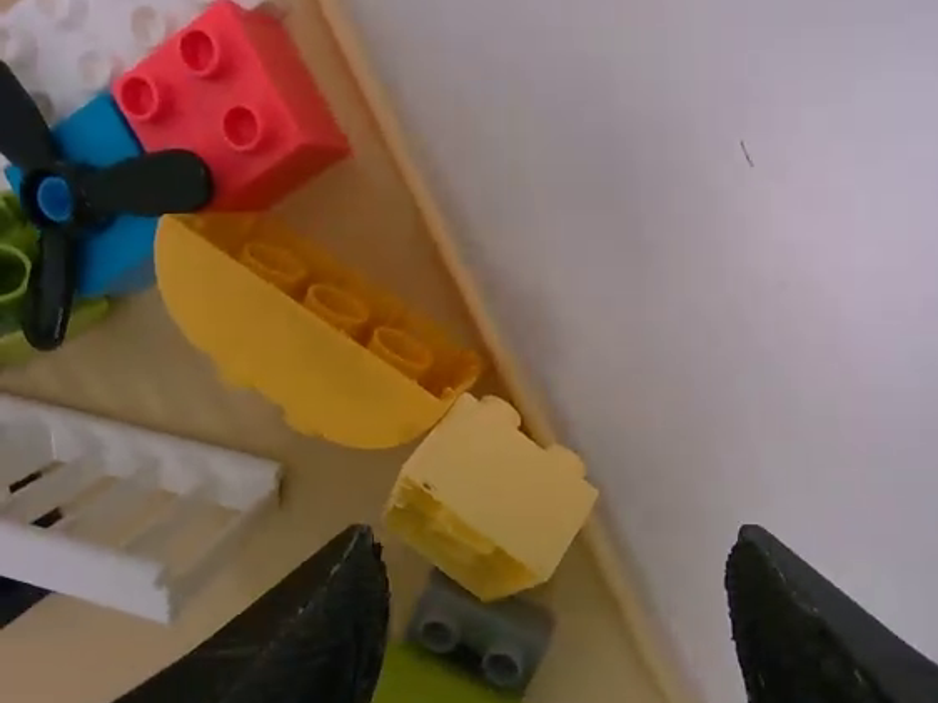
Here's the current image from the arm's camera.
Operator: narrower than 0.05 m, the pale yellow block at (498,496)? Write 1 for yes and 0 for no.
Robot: 1
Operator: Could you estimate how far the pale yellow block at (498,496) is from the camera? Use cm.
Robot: 11.8 cm
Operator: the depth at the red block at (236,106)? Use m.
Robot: 0.123 m
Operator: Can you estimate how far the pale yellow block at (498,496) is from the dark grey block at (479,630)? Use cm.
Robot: 4.4 cm
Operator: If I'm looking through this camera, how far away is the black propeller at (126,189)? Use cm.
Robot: 12.7 cm
